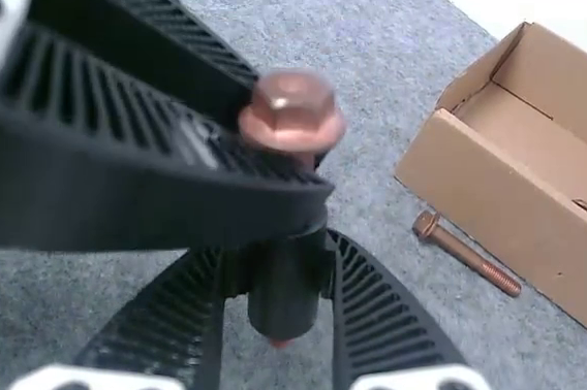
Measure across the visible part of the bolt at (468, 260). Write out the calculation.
True size ≈ 7.5 cm
Edges: (418, 216), (510, 296)
Size in pixels = √((510 - 418)² + (296 - 216)²) = 122 px
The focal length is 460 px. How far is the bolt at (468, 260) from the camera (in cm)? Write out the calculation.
Depth = focal length × true size / size in pixels = 460 × 7.5 / 122 = 28.3 cm
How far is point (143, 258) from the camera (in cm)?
24.4
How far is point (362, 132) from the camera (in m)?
0.351
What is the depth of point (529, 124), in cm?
41.2
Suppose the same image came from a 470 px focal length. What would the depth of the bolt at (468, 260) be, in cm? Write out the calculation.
Depth = focal length × true size / size in pixels = 470 × 7.5 / 122 = 28.9 cm
